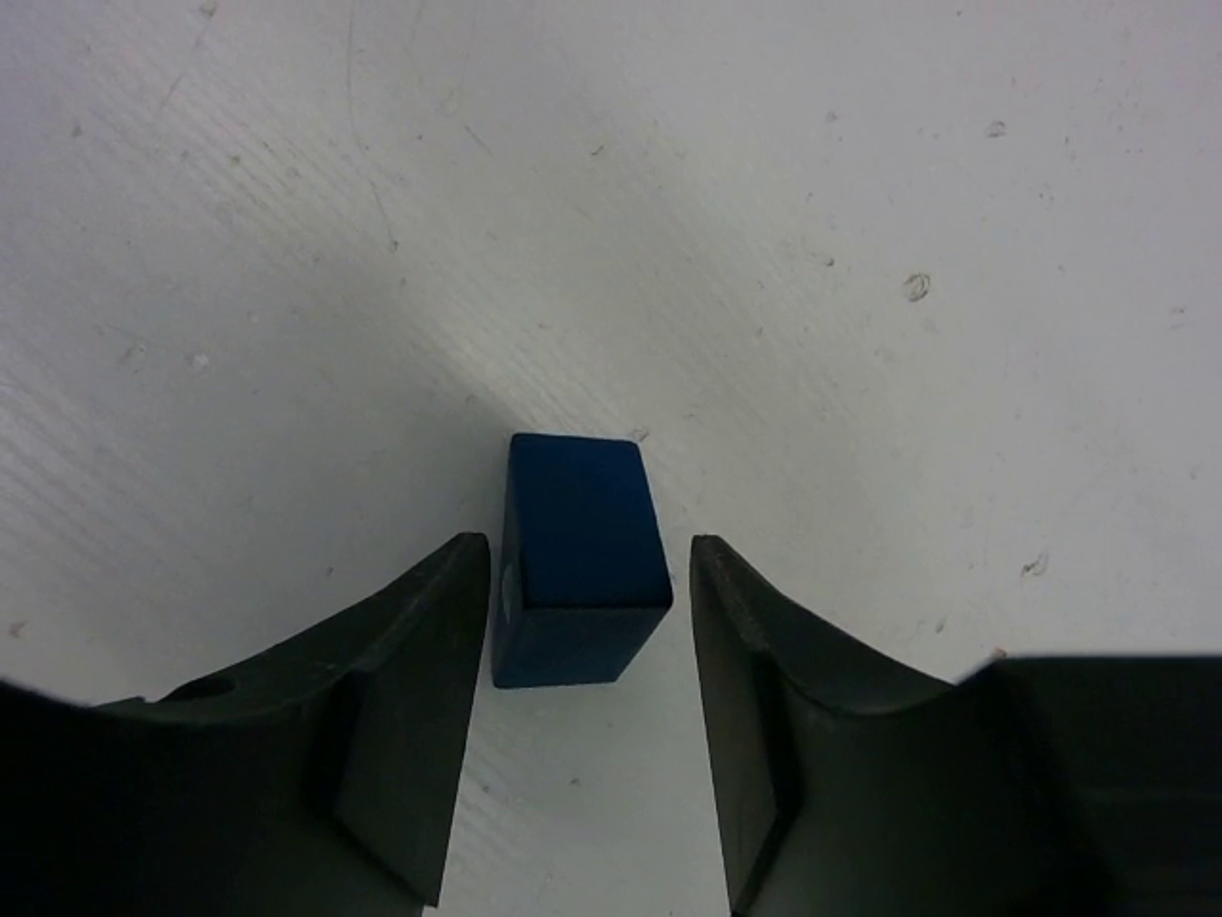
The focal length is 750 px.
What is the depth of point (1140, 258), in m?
0.212
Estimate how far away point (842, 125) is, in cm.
17.7
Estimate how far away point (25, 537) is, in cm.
13.5
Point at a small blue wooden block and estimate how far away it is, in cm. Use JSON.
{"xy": [575, 545], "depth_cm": 14.6}
